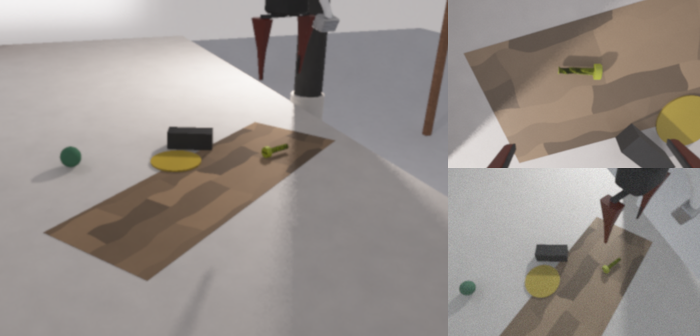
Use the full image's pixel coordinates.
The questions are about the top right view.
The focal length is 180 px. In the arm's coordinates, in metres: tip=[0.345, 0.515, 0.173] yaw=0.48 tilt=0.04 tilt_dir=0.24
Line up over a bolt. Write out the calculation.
Bolt: pixel (584, 70)
Spot straight below the gripper: (578, 73)
Error right in the image ~ 0.008 m
Error up in the image ~ 0.005 m
Image right, in the arm's axes = (cos(yaw), sin(yaw)) = (cos(0.48), sin(0.48)) = (0.887, 0.462)
Image up, in the arm's axes = (-sin(yaw), cos(yaw)) = (-0.462, 0.887)
Move = error right * image right + error up * image up = 0.008 * (0.887, 0.462) + 0.005 * (-0.462, 0.887) = (0.005, 0.008) m
New position = tip + move = (0.345, 0.515) + (0.005, 0.008) = (0.350, 0.523) m
Distance to move = sqrt(0.005**2 + 0.008**2) = 0.009 m
Lined up before moving (within 0.02 m)? 0.009 < 0.02, so yes
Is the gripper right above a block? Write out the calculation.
Block: pixel (644, 152)
Spot straight below the gripper: (578, 73)
Error right in the image ~ 0.100 m
Error up in the image ~ -0.126 m
Image right, in the arm's axes = (cos(yaw), sin(yaw)) = (cos(0.48), sin(0.48)) = (0.887, 0.462)
Image up, in the arm's axes = (-sin(yaw), cos(yaw)) = (-0.462, 0.887)
Move = error right * image right + error up * image up = 0.100 * (0.887, 0.462) + (-0.126) * (-0.462, 0.887) = (0.147, -0.066) m
New position = tip + move = (0.345, 0.515) + (0.147, -0.066) = (0.492, 0.449) m
Distance to move = sqrt(0.147**2 + (-0.066)**2) = 0.161 m
Lined up (within 0.02 m)? 0.161 >= 0.02, so no
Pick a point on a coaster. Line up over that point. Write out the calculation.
Coaster: pixel (684, 119)
Spot straight below the gripper: (578, 73)
Error right in the image ~ 0.179 m
Error up in the image ~ -0.091 m
Image right, in the arm's axes = (cos(yaw), sin(yaw)) = (cos(0.48), sin(0.48)) = (0.887, 0.462)
Image up, in the arm's axes = (-sin(yaw), cos(yaw)) = (-0.462, 0.887)
Move = error right * image right + error up * image up = 0.179 * (0.887, 0.462) + (-0.091) * (-0.462, 0.887) = (0.201, 0.002) m
New position = tip + move = (0.345, 0.515) + (0.201, 0.002) = (0.546, 0.517) m
Distance to move = sqrt(0.201**2 + 0.002**2) = 0.201 m
Lined up before moving (within 0.02 m)? 0.201 >= 0.02, so no
